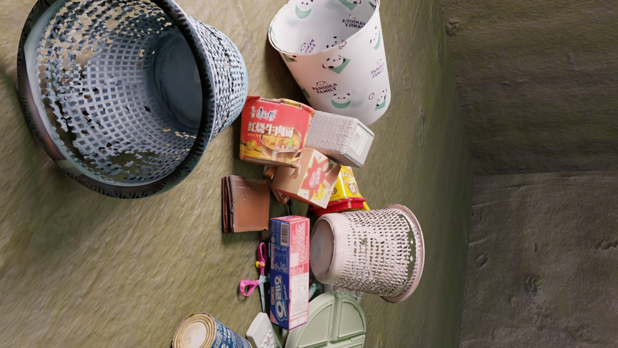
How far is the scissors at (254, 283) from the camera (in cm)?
83.5
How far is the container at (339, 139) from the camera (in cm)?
88.6
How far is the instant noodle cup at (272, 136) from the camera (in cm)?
79.9
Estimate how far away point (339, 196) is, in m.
0.986
